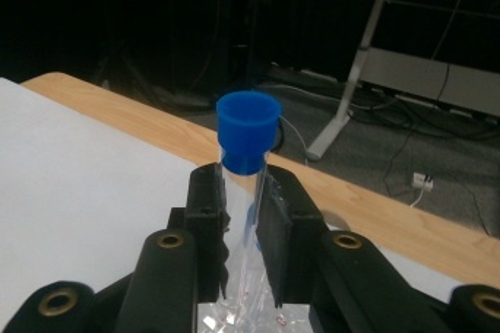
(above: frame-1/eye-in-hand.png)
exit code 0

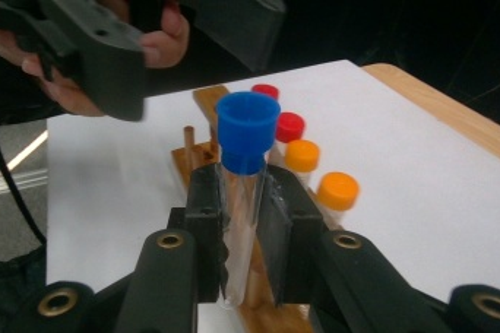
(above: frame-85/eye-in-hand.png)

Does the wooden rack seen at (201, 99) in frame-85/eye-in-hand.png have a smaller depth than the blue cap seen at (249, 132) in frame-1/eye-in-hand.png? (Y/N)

N

